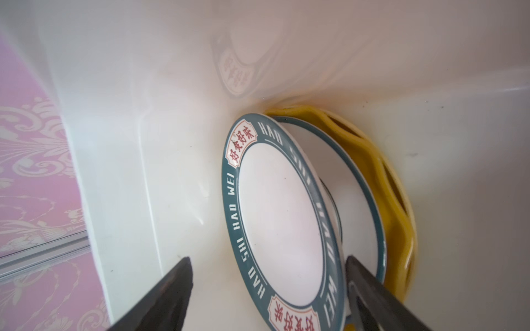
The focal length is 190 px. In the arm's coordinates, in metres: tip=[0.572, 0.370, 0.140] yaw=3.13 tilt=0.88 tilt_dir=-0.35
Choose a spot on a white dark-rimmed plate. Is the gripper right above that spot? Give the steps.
White dark-rimmed plate: pixel (278, 214)
Spot straight below the gripper: (312, 234)
Gap right in the image: about -0.043 m
Gap up in the image: about -0.006 m, after correcting for the viewing angle (in raw pixels, the point is above the landing spot)
Image right, in the arm's axes = (cos(yaw), sin(yaw)) = (cos(3.13), sin(3.13)) = (-1.000, 0.012)
Image up, in the arm's axes = (-sin(yaw), cos(yaw)) = (-0.012, -1.000)
Move = gap right * image right + gap up * image up = -0.043 * (-1.000, 0.012) + (-0.006) * (-0.012, -1.000) = (0.043, 0.005) m
Target = tip + move = (0.572, 0.370) + (0.043, 0.005) = (0.615, 0.375) m
Length of the move = sqrt(0.043^2 + 0.005^2) = 0.043 m
Lined up (within 0.02 m)? 0.043 >= 0.02, so no
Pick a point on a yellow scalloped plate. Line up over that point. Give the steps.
Yellow scalloped plate: pixel (398, 214)
Spot straight below the gripper: (312, 234)
Gap right in the image: about 0.038 m
Gap up in the image: about 0.017 m
Image right, in the arm's axes = (cos(yaw), sin(yaw)) = (cos(3.13), sin(3.13)) = (-1.000, 0.012)
Image up, in the arm's axes = (-sin(yaw), cos(yaw)) = (-0.012, -1.000)
Move = gap right * image right + gap up * image up = 0.038 * (-1.000, 0.012) + 0.017 * (-0.012, -1.000) = (-0.038, -0.017) m
Target = tip + move = (0.572, 0.370) + (-0.038, -0.017) = (0.534, 0.353) m
Length of the move = sqrt((-0.038)^2 + (-0.017)^2) = 0.042 m
Lined up before moving (within 0.02 m)? 0.042 >= 0.02, so no
